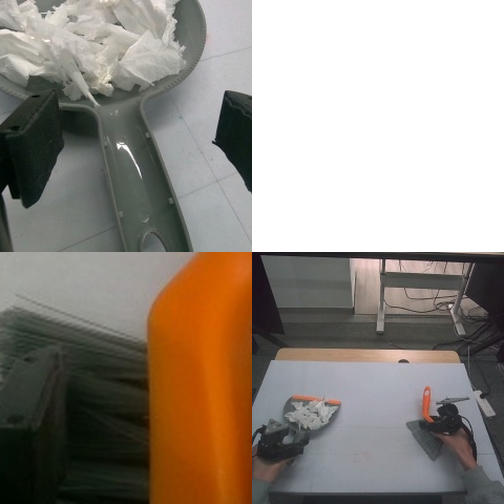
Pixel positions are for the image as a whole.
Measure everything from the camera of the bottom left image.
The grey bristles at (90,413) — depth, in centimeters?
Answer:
~11.2 centimeters.
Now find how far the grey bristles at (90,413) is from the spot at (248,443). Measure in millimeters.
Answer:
~42 millimeters.
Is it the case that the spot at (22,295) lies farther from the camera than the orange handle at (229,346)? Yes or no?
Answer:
Yes.
